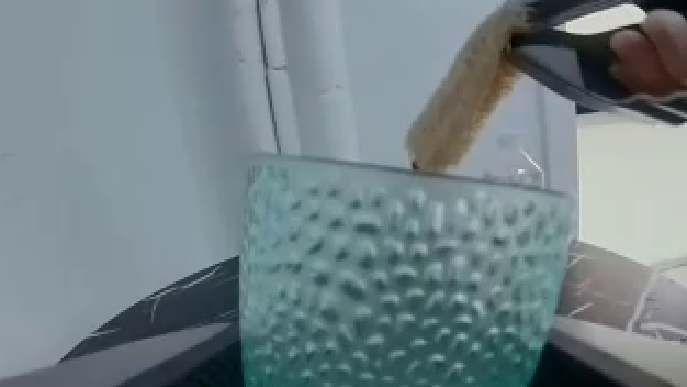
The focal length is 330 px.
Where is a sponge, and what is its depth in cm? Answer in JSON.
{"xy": [481, 78], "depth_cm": 13.6}
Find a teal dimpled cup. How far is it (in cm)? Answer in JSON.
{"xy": [398, 300], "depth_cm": 5.7}
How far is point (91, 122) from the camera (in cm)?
57.0
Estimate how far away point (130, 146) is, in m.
0.680
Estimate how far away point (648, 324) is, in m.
0.269
